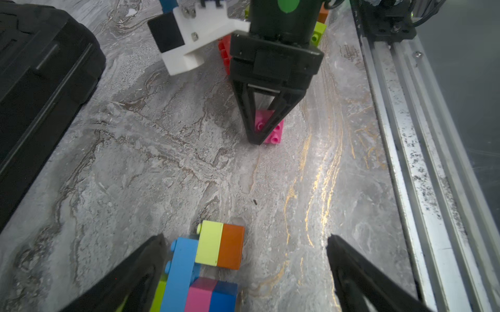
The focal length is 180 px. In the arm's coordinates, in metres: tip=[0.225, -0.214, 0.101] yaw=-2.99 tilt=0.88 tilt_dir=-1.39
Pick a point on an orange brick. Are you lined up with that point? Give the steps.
Orange brick: pixel (233, 232)
Going straight down, the gripper lands at: (249, 237)
Gap right in the picture ≈ -0.014 m
Gap up in the picture ≈ 0.006 m
Picture right, in the arm's axes = (cos(yaw), sin(yaw)) = (cos(-2.99), sin(-2.99)) = (-0.989, -0.151)
Picture up, in the arm's axes = (-sin(yaw), cos(yaw)) = (0.151, -0.989)
Move = gap right * picture right + gap up * picture up = -0.014 * (-0.989, -0.151) + 0.006 * (0.151, -0.989) = (0.015, -0.004) m
Goal = tip + move = (0.225, -0.214) + (0.015, -0.004) = (0.240, -0.218) m
Distance to move = sqrt(0.015^2 + (-0.004)^2) = 0.016 m
Lined up (within 0.02 m)? 0.016 < 0.02, so yes
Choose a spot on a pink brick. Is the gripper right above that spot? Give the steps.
Pink brick: pixel (202, 287)
Going straight down, the gripper lands at: (249, 237)
Gap right in the picture ≈ -0.039 m
Gap up in the picture ≈ -0.033 m
Picture right, in the arm's axes = (cos(yaw), sin(yaw)) = (cos(-2.99), sin(-2.99)) = (-0.989, -0.151)
Picture up, in the arm's axes = (-sin(yaw), cos(yaw)) = (0.151, -0.989)
Move = gap right * picture right + gap up * picture up = -0.039 * (-0.989, -0.151) + (-0.033) * (0.151, -0.989) = (0.034, 0.039) m
Goal = tip + move = (0.225, -0.214) + (0.034, 0.039) = (0.259, -0.175) m
Distance to move = sqrt(0.034^2 + 0.039^2) = 0.052 m
Lined up (within 0.02 m)? 0.052 >= 0.02, so no
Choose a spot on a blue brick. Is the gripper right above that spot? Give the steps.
Blue brick: pixel (223, 301)
Going straight down, the gripper lands at: (249, 237)
Gap right in the picture ≈ -0.021 m
Gap up in the picture ≈ -0.041 m
Picture right, in the arm's axes = (cos(yaw), sin(yaw)) = (cos(-2.99), sin(-2.99)) = (-0.989, -0.151)
Picture up, in the arm's axes = (-sin(yaw), cos(yaw)) = (0.151, -0.989)
Move = gap right * picture right + gap up * picture up = -0.021 * (-0.989, -0.151) + (-0.041) * (0.151, -0.989) = (0.015, 0.044) m
Goal = tip + move = (0.225, -0.214) + (0.015, 0.044) = (0.240, -0.170) m
Distance to move = sqrt(0.015^2 + 0.044^2) = 0.046 m
Lined up (within 0.02 m)? 0.046 >= 0.02, so no
